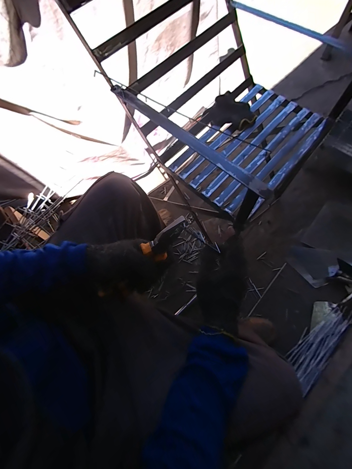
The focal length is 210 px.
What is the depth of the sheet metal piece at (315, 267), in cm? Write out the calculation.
Edges: (291, 248), (326, 283)
Actual size ≈ 20.3 cm
Size in pixels = √((326 - 291)² + (283 - 248)²) = 49 px
Depth = focal length × actual size / size in pixels = 210 × 20.3 / 49 = 87.0 cm
